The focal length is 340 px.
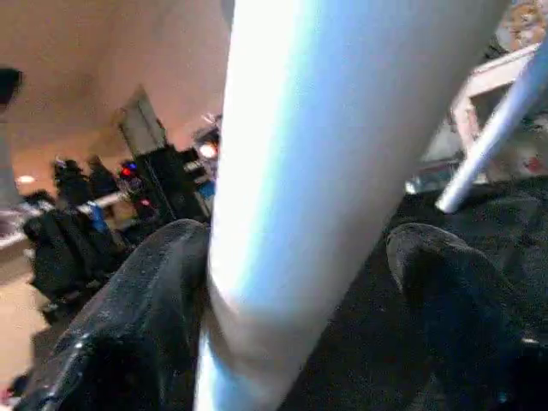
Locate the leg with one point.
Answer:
[325,155]

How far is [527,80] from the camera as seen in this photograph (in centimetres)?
42.5

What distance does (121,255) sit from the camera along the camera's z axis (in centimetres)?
152.8

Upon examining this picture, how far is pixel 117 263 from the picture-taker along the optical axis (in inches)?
58.91

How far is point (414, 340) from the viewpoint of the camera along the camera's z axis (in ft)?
1.133
